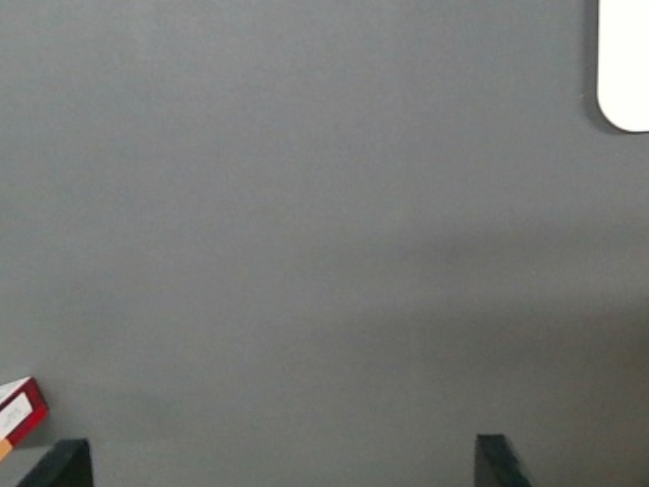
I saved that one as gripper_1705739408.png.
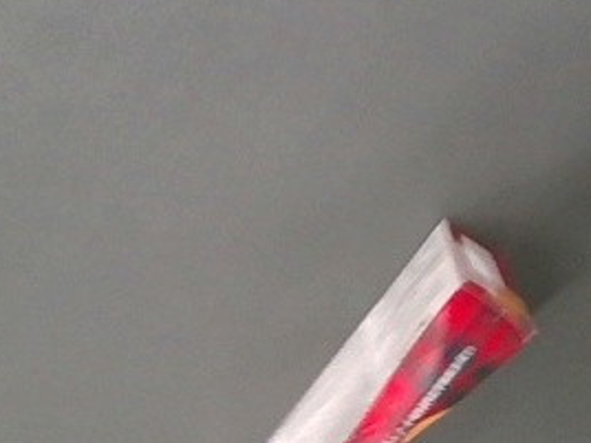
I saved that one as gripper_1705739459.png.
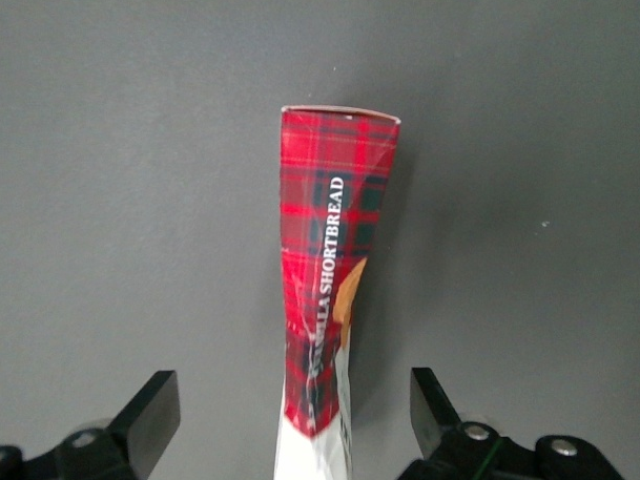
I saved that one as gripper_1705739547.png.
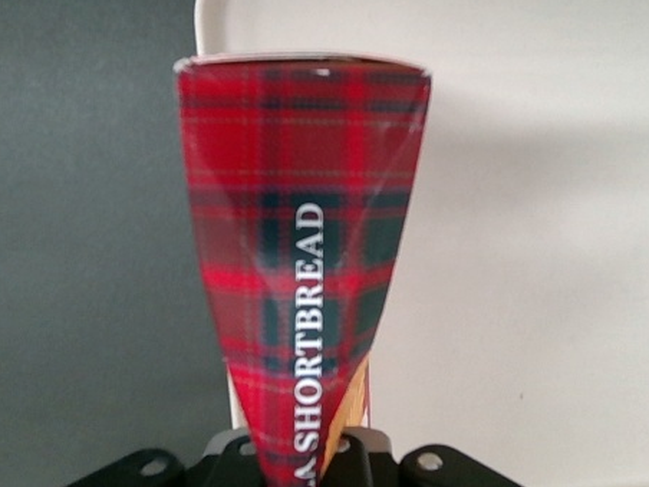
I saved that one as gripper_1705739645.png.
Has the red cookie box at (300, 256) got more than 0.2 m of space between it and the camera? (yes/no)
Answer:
No.
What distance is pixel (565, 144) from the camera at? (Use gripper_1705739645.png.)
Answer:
0.233 m.
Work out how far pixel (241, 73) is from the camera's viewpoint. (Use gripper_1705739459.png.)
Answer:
0.439 m.
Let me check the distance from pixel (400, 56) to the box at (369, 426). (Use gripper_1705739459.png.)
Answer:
0.185 m.
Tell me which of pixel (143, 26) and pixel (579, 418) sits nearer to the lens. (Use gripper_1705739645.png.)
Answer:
Pixel (143, 26).
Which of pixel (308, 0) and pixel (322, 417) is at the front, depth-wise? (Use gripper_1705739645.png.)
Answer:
Pixel (322, 417).
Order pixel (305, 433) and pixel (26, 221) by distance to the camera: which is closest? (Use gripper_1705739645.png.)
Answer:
Pixel (305, 433).
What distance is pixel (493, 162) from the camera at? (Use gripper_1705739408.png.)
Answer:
0.562 m.
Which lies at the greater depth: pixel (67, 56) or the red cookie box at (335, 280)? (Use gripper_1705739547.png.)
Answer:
Pixel (67, 56).
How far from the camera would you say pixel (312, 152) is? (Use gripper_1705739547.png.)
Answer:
0.133 m.
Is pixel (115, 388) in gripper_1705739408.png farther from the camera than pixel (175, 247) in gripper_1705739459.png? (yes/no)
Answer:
Yes.
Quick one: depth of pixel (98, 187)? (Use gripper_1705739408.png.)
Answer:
0.576 m.
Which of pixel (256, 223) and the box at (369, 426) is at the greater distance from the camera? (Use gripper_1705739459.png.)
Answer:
Pixel (256, 223).
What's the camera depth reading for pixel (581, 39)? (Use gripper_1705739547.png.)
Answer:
0.234 m.
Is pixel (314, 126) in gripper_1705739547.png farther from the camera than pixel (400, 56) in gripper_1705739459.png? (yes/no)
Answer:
No.
